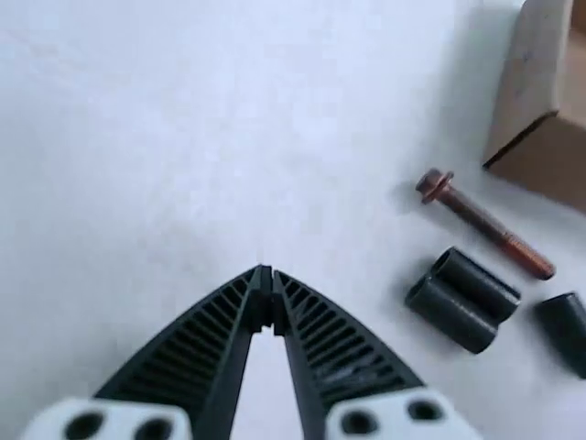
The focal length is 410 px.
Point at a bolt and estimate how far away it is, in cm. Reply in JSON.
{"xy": [483, 223], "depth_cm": 19.0}
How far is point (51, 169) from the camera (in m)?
0.183
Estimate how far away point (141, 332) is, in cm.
16.0
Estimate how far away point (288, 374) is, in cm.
16.0
